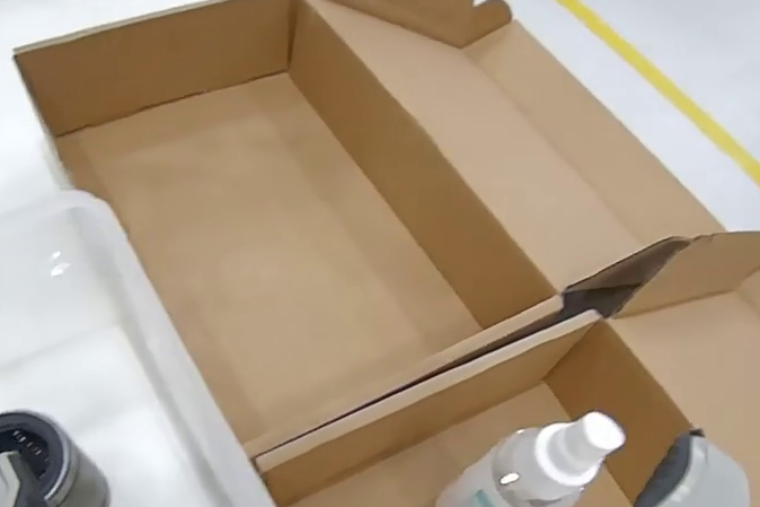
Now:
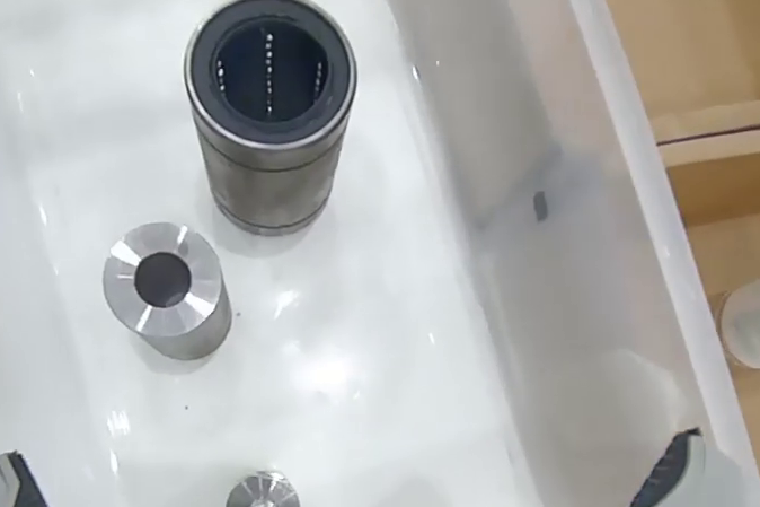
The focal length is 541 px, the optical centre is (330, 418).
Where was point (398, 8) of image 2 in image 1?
[143, 359]
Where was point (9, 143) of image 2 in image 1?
out of view
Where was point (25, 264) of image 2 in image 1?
out of view
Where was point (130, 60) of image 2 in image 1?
out of view
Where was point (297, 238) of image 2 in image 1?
out of view
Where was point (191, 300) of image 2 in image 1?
out of view
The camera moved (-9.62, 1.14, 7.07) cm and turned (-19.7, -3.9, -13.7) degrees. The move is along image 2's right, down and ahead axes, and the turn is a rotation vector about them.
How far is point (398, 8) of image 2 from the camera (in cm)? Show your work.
In image 1: (143, 359)
Lens distortion: too large to triangulate
Depth by eye: about 22.5 cm
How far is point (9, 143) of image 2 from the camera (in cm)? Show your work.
In image 1: out of view, so can't triangulate
Depth by eye: about 21.3 cm
